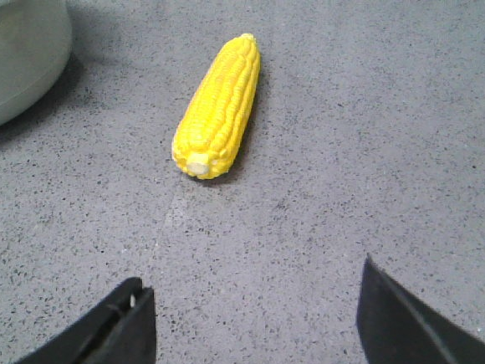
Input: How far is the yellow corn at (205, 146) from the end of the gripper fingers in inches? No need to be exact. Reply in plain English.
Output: 8 inches, roughly.
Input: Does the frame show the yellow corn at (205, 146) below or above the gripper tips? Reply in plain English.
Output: In the frame, the yellow corn at (205, 146) is above the gripper tips.
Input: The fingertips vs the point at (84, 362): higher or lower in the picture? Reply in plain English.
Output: The fingertips are higher in the picture.
